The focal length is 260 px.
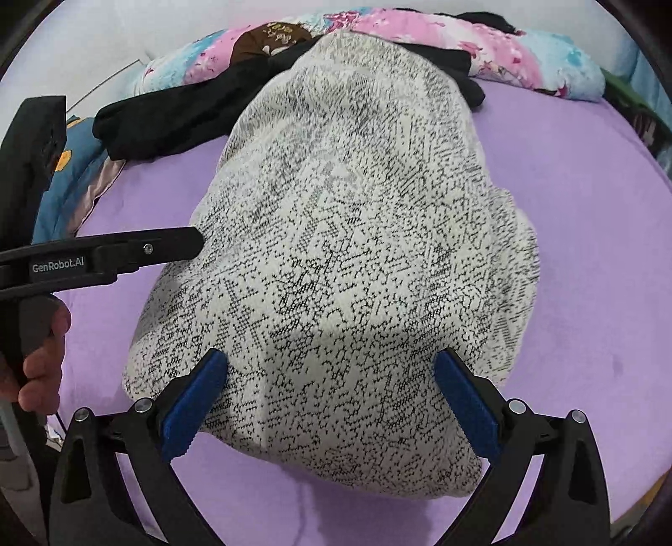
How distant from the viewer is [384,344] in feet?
0.392

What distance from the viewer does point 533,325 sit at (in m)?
0.195

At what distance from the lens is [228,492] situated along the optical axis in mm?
178

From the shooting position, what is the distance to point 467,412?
0.081 meters

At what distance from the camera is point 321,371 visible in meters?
0.119

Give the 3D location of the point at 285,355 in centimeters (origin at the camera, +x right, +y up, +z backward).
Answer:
(-2.1, -3.5, -12.1)

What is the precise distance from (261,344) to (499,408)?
107mm

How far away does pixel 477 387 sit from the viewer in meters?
0.082

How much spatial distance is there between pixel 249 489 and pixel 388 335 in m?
0.206

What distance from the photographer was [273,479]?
18.1 cm

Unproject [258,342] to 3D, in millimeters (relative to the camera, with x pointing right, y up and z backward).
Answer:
(-35, -30, -122)

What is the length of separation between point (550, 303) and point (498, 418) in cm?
22.1

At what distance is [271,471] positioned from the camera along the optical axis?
184 millimetres

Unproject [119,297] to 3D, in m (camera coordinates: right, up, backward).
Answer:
(-0.310, -0.022, -0.291)

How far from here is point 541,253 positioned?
0.226 meters
